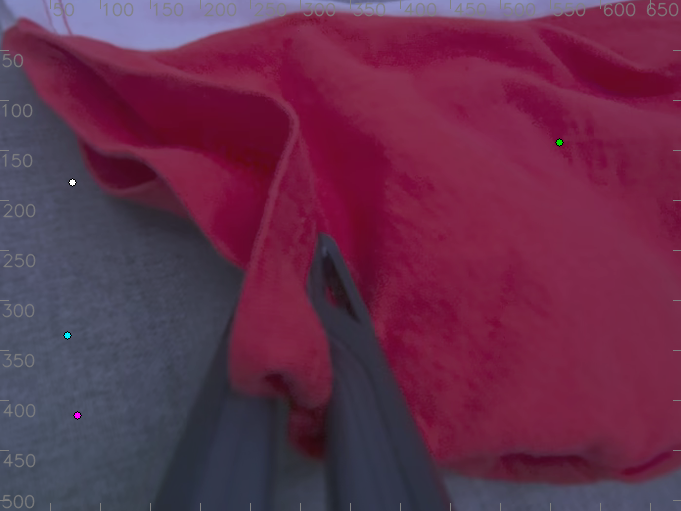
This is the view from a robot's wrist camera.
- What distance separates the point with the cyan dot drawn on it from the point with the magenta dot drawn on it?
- 1.7 centimetres
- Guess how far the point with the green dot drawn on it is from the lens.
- 16.1 centimetres
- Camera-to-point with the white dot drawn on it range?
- 11.4 centimetres
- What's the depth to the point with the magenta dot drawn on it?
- 9.0 centimetres
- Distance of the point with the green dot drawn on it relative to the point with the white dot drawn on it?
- 14.8 centimetres
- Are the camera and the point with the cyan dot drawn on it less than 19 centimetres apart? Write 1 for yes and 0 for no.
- 1
